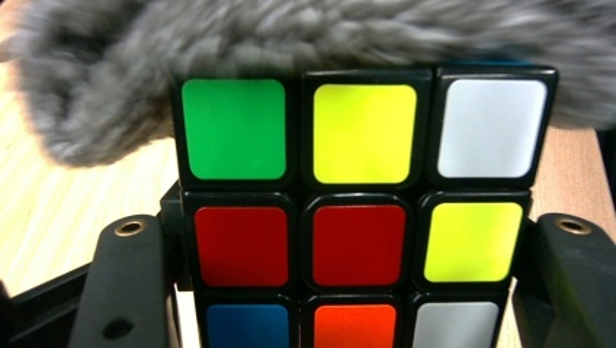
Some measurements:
The additional distance from the camera to the spot at pixel (x=108, y=221), beyond the spot at pixel (x=516, y=250), is 5.5 inches.
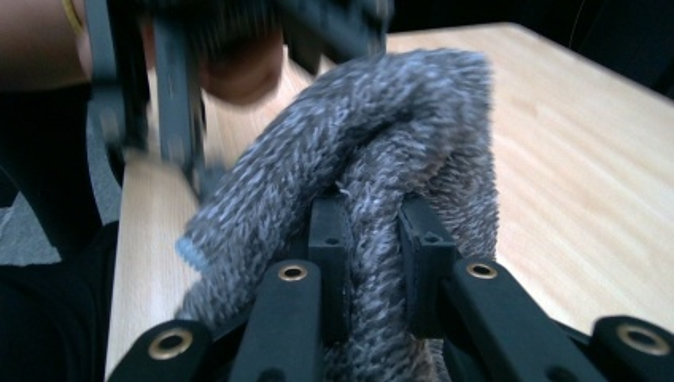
The additional distance from the camera to the spot at pixel (x=670, y=171), beyond the spot at pixel (x=506, y=206), is 1.7 inches.
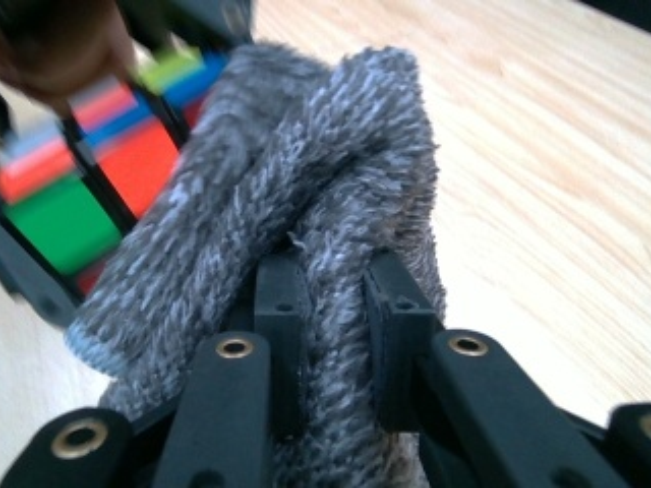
The additional distance from the camera to the spot at pixel (x=544, y=342), beyond the spot at pixel (x=182, y=283), is 5.5 inches.
